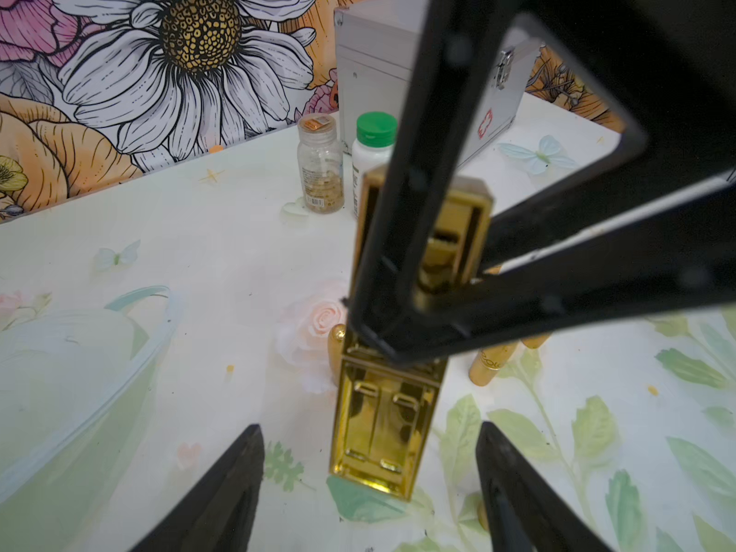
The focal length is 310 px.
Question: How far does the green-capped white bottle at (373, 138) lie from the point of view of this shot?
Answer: 0.293 m

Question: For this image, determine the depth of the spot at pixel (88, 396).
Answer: 0.251 m

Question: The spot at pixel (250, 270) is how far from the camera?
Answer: 0.327 m

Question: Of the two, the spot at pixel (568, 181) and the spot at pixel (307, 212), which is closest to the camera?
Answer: the spot at pixel (568, 181)

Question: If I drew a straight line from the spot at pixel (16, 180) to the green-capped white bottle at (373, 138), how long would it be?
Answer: 0.439 m

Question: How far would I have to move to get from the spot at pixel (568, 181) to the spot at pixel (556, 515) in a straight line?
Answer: 0.066 m

